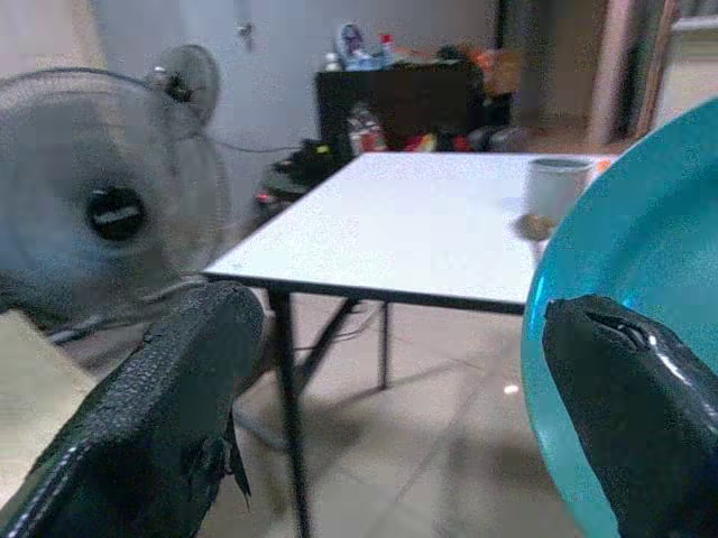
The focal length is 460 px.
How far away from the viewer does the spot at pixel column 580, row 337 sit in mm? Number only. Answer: 86
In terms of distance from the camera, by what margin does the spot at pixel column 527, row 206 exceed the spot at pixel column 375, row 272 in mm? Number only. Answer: 99
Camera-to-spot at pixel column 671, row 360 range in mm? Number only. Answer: 69
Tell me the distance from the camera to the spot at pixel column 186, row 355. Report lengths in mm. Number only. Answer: 68
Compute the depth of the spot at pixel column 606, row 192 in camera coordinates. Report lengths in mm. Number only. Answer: 190
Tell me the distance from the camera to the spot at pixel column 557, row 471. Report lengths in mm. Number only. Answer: 171
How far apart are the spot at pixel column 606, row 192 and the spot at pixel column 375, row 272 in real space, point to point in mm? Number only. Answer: 361
